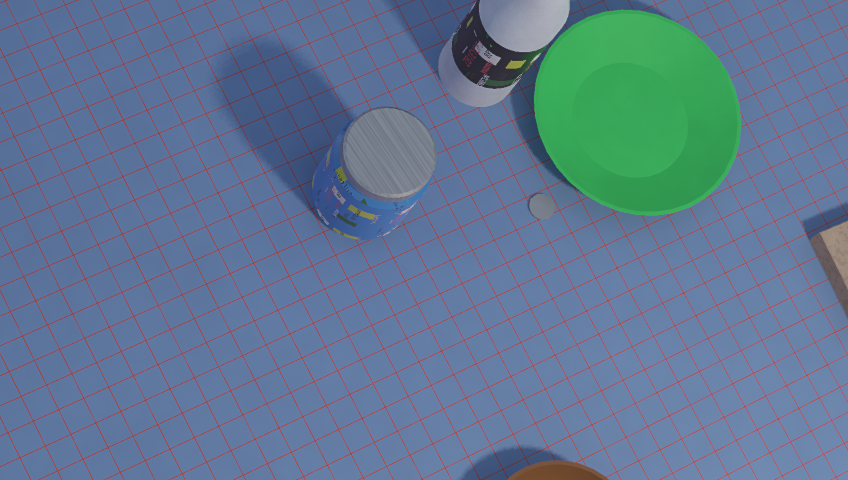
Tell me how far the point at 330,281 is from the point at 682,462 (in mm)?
291

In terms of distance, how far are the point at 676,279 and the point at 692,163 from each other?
0.299 ft

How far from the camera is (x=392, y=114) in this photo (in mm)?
1699

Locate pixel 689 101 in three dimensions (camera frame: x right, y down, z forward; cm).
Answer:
(20.4, -10.6, 186.7)

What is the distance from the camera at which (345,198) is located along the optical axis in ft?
5.600

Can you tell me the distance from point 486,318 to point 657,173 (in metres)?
0.181

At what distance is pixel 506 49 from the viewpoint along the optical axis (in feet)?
5.646

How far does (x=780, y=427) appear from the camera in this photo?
5.950 ft

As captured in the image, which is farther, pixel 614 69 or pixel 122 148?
pixel 614 69

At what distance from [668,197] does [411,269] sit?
20.6 cm

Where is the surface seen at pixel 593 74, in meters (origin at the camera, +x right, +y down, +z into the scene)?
(0.129, -0.126, 1.855)

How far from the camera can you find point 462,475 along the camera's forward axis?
174.1 cm

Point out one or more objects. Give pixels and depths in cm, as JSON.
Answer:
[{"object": "plate", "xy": [637, 112], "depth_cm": 185.5}, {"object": "jar", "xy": [374, 173], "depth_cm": 168.3}]

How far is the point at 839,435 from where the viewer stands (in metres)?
1.824

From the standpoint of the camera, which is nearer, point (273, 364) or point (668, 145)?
point (273, 364)

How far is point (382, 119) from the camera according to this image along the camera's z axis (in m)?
1.696

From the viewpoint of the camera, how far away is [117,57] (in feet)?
5.802

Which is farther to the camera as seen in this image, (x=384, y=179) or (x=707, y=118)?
(x=707, y=118)
